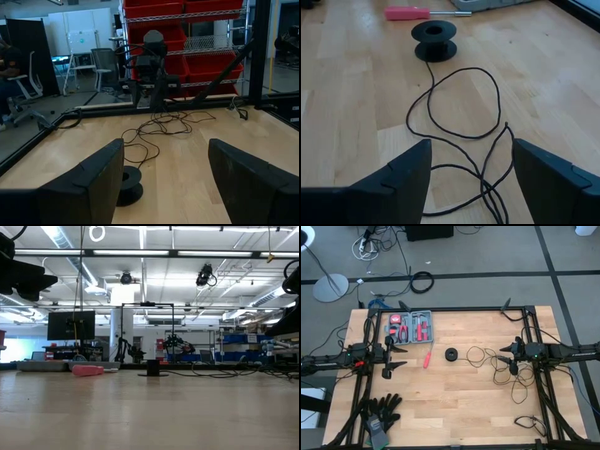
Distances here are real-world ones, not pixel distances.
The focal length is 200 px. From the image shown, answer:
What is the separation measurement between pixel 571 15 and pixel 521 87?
251 millimetres

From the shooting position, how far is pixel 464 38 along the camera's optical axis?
13.37 inches

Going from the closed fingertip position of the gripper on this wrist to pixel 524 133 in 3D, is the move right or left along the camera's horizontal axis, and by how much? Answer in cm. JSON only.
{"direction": "right", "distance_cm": 6.7}

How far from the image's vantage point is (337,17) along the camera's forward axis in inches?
15.85

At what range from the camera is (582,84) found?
0.262 meters

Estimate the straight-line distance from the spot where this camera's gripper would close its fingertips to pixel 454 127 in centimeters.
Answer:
11.3

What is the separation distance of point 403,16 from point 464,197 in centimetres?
34.9

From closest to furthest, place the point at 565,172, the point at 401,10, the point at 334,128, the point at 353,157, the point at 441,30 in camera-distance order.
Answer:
1. the point at 565,172
2. the point at 353,157
3. the point at 334,128
4. the point at 441,30
5. the point at 401,10

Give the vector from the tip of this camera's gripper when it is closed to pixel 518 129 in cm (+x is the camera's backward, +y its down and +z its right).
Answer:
(-10.9, 0.0, 6.2)

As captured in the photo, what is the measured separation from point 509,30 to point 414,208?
353 millimetres

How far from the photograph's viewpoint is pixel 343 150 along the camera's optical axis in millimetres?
206

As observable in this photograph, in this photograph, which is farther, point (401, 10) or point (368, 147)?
point (401, 10)

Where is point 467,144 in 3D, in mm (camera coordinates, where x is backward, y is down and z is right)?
(-208, 33, 17)

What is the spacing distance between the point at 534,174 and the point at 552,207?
0.014 meters

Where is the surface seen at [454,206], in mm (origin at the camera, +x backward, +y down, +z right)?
(-169, 80, 3)

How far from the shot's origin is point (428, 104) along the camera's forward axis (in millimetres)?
242

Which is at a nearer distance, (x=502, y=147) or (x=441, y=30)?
(x=502, y=147)

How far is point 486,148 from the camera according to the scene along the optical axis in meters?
0.204

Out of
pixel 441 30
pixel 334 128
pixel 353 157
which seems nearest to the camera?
pixel 353 157

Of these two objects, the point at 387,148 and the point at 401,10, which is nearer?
the point at 387,148

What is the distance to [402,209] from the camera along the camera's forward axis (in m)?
0.063

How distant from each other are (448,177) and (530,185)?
112 millimetres

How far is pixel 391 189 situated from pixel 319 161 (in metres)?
0.183

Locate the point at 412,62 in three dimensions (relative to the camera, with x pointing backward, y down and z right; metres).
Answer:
(-0.301, -0.075, -0.057)

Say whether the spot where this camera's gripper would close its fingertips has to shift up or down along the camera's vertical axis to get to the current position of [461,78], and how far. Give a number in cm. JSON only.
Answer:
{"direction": "up", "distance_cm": 6.4}

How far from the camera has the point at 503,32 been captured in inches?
13.81

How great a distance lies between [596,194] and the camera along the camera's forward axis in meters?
0.053
